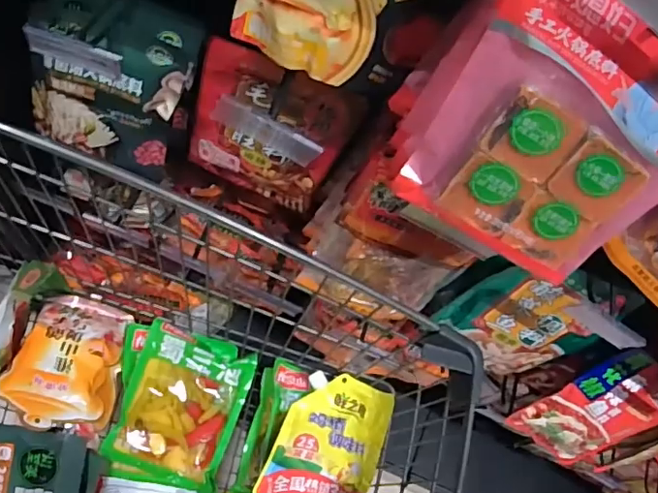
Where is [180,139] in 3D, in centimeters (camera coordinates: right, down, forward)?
(-19.7, -14.9, 78.8)

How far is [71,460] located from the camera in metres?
0.617

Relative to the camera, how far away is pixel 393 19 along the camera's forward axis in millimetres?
478

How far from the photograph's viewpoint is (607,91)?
37.8 centimetres

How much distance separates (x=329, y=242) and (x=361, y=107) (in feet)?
0.509

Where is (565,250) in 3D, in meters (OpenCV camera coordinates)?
(0.200, -0.004, 0.475)

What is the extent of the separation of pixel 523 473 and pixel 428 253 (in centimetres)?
86.2

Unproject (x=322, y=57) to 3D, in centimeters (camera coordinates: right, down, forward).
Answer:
(0.0, -16.5, 50.1)

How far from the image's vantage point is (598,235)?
458mm

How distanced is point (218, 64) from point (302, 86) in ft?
0.301

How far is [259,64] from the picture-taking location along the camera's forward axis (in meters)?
0.606

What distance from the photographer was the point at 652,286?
54.9 centimetres

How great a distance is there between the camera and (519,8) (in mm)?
358

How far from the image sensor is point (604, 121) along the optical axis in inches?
15.60

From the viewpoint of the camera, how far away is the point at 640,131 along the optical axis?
387 millimetres

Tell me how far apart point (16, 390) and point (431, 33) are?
0.606 metres
